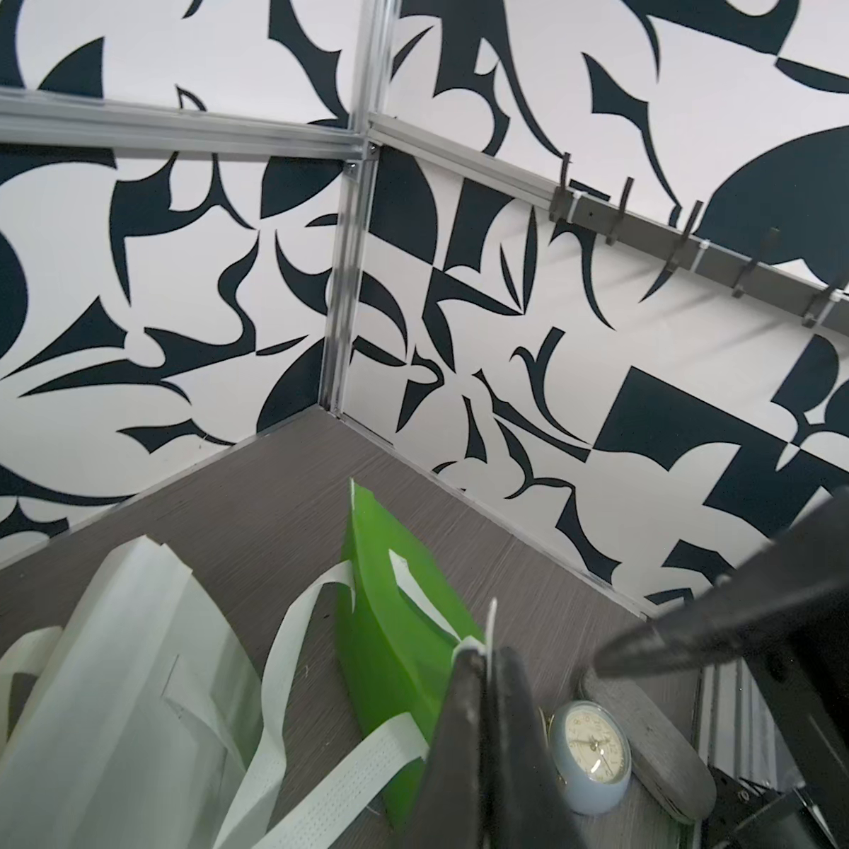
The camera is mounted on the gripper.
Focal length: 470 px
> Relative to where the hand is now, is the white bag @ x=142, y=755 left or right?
left
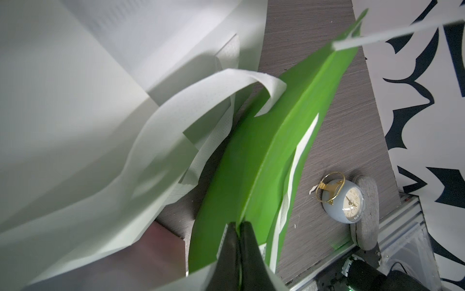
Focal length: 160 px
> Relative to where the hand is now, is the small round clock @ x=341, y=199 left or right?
right
